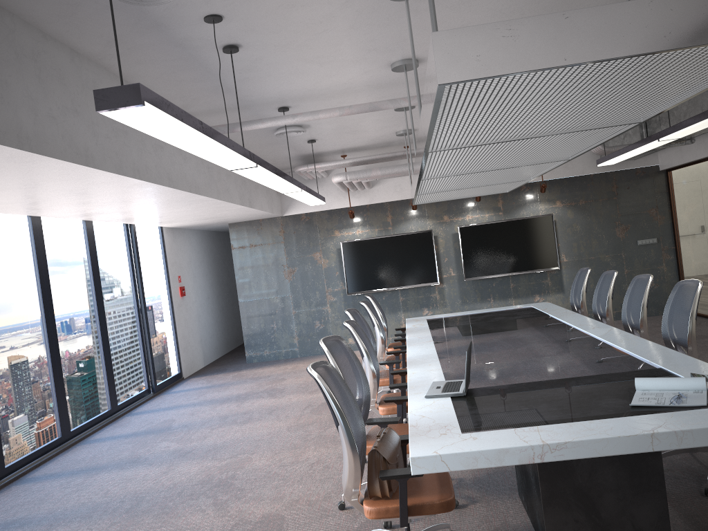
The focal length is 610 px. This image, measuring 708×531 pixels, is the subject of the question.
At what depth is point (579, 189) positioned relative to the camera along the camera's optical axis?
10.5m

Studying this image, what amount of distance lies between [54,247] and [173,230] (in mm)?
3540

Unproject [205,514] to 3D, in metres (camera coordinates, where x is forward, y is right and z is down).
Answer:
(4.41, -1.07, 1.79)

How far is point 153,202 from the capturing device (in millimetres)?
6623

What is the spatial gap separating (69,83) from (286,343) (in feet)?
24.3

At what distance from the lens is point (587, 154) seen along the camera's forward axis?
10446mm

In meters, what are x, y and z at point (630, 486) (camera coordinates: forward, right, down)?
(3.13, 1.42, 1.13)

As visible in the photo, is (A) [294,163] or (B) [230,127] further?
(A) [294,163]

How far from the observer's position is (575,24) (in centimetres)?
220

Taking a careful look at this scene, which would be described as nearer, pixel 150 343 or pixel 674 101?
pixel 674 101

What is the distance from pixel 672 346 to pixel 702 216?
17.5ft

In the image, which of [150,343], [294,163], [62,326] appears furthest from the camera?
[294,163]

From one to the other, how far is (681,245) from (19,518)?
32.7 ft

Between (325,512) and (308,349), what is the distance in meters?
6.81

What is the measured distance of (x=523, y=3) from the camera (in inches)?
174

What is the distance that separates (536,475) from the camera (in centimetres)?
324

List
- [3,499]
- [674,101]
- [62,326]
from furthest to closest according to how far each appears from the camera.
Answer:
1. [62,326]
2. [3,499]
3. [674,101]

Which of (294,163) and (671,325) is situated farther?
(294,163)

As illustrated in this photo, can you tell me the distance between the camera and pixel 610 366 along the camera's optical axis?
13.5ft

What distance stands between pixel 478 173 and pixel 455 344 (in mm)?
1623

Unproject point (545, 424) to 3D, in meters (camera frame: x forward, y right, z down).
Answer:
(3.07, 0.96, 0.80)

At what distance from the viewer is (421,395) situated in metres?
3.97

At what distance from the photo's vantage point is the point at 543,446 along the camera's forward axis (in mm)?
2796
